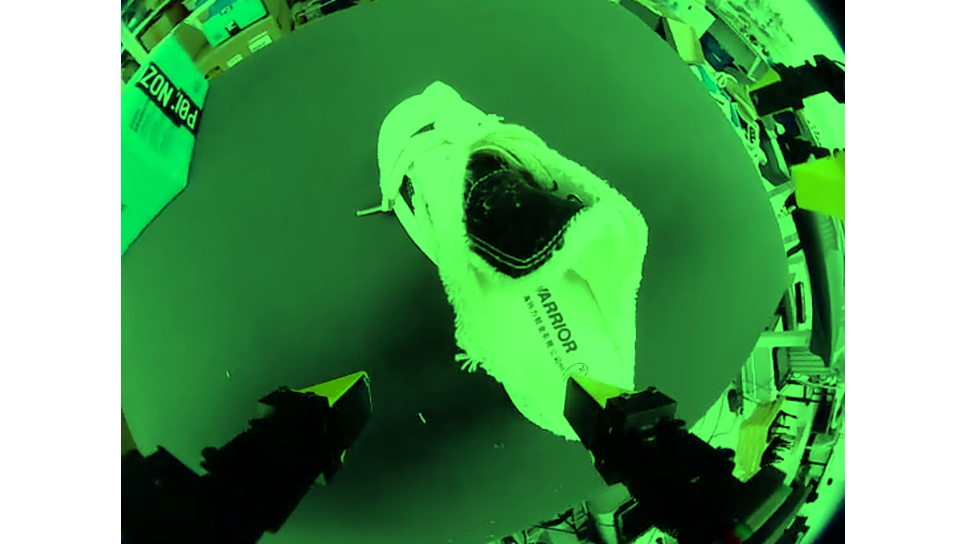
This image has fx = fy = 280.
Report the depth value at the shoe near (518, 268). 9.5cm
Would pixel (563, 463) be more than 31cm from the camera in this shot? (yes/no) no
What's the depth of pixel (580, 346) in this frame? 15.9cm
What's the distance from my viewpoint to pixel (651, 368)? 20.1cm
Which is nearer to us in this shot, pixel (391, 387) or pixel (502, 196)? pixel (502, 196)
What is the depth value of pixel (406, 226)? 19.1cm
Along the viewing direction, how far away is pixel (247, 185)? 18.4cm
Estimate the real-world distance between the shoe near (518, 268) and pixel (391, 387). 13.6cm
